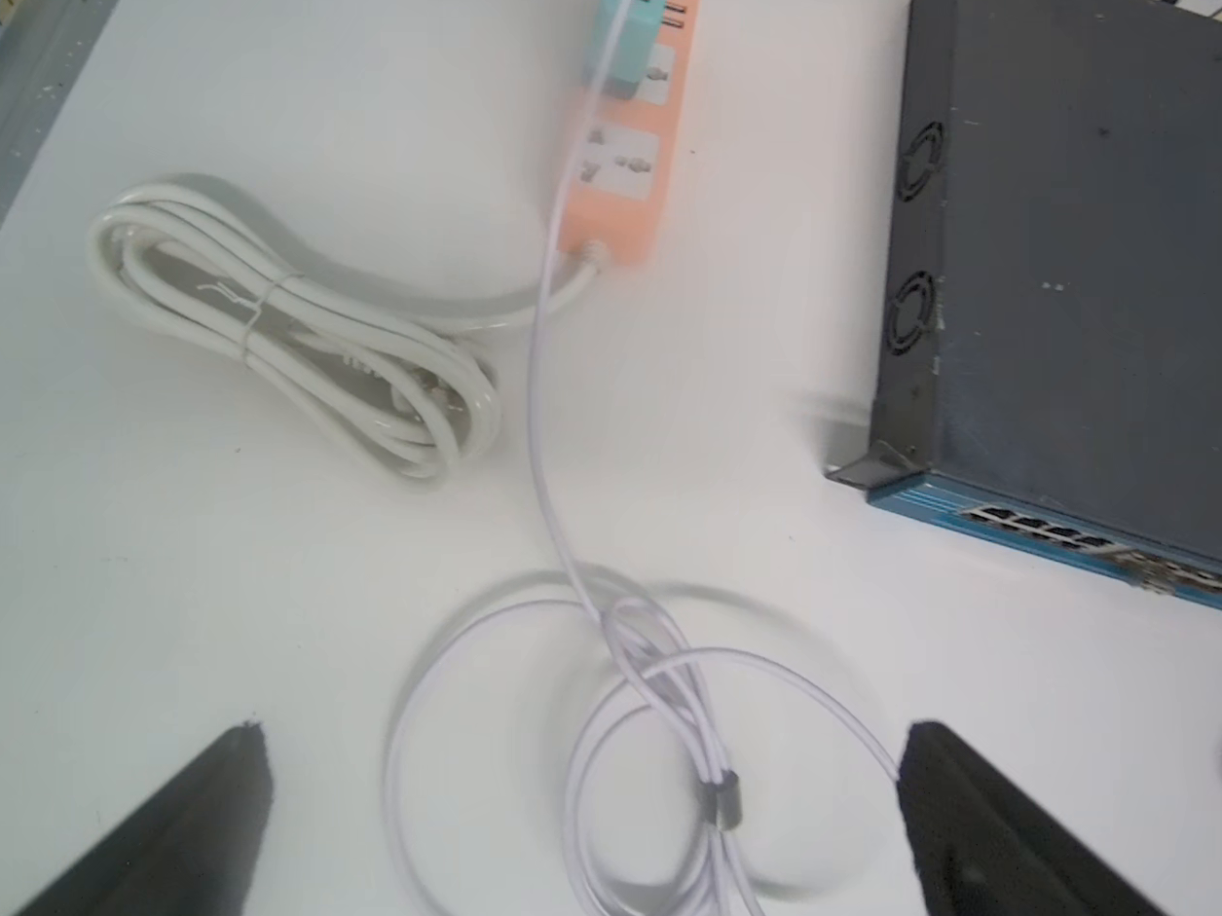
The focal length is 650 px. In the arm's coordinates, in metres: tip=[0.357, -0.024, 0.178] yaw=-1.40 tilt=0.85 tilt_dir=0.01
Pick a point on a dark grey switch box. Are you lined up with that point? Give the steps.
Dark grey switch box: at (1197, 392)
Where the gripper would land, going straight down: (506, 688)
Offset right in the image ≈ 0.283 m
Offset up in the image ≈ 0.105 m
Image right, in the arm's axes = (cos(yaw), sin(yaw)) = (cos(-1.40), sin(-1.40)) = (0.170, -0.985)
Image up, in the arm's axes = (-sin(yaw), cos(yaw)) = (0.985, 0.170)
Move = offset right × image right + offset up × image up = 0.283 × (0.170, -0.985) + 0.105 × (0.985, 0.170) = (0.152, -0.261) m
New position = tip + move = (0.357, -0.024) + (0.152, -0.261) = (0.509, -0.285) m
Distance to move = √(0.152² + (-0.261)²) = 0.302 m
Lined up (within 0.02 m)? 0.302 ≥ 0.02, so no
